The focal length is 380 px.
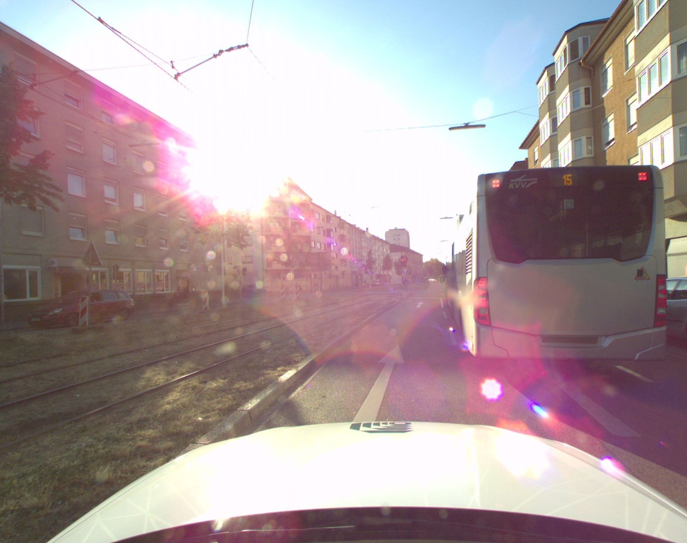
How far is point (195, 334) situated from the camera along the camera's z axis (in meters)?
12.1

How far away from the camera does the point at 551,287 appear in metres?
4.88

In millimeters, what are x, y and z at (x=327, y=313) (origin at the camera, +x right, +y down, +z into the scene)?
(-662, 1977, 17907)

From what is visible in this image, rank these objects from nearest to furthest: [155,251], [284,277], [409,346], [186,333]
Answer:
[409,346], [186,333], [155,251], [284,277]

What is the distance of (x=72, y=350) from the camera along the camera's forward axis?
32.3ft

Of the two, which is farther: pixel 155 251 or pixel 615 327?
pixel 155 251

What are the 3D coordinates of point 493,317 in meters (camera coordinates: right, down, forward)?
(2.13, 0.64, 5.08)

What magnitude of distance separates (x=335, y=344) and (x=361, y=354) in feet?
3.54

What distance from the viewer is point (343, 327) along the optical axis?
1132 centimetres

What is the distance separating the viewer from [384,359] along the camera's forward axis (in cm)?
717

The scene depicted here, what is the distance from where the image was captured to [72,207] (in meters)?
24.3

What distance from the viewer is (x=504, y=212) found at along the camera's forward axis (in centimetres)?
510

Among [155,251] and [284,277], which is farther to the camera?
[284,277]

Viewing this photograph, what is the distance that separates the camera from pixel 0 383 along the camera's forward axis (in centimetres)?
654

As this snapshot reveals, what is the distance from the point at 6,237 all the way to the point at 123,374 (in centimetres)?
1954

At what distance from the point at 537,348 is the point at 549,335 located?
0.79 ft

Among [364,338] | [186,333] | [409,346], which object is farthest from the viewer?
[186,333]

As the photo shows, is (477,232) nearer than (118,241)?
Yes

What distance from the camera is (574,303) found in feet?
15.8

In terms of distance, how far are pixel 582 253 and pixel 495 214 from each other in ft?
4.16

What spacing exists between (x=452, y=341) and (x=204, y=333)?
25.4 feet

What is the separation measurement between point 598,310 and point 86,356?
9.99m

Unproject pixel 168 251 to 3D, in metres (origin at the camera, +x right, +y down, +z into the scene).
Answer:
(-14.17, -1.54, 32.29)
